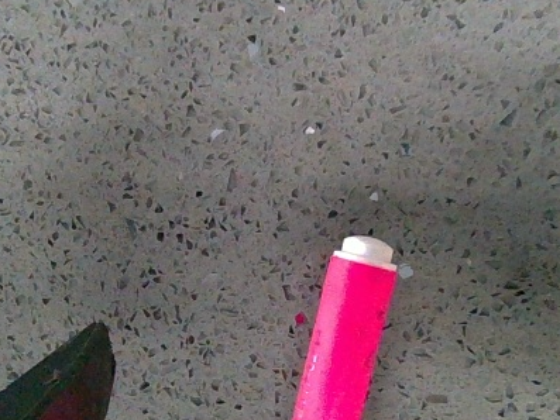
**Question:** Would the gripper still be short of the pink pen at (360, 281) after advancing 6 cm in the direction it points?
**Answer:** No

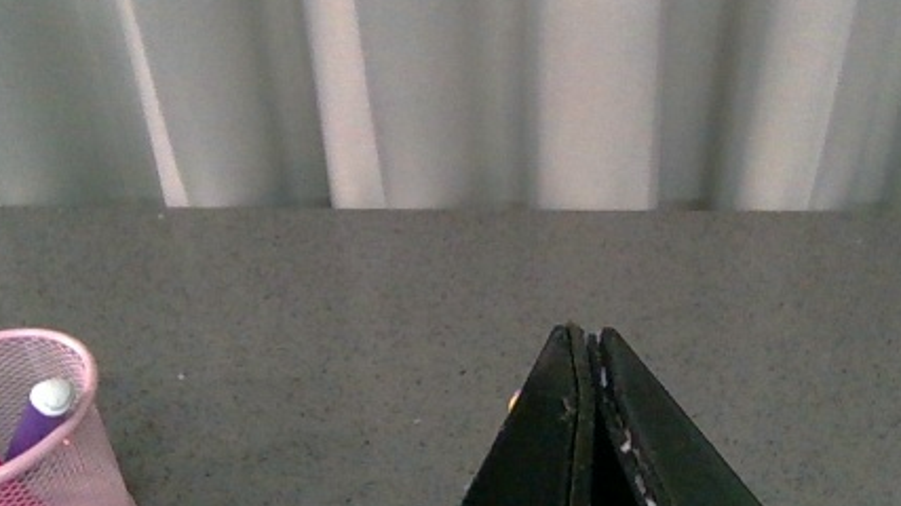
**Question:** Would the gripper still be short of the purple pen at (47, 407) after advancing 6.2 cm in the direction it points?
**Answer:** Yes

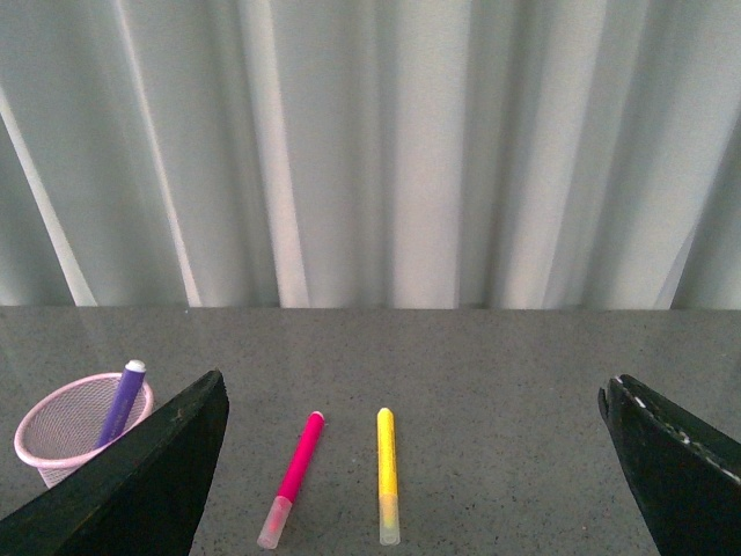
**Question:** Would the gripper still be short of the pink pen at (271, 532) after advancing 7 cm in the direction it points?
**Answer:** Yes

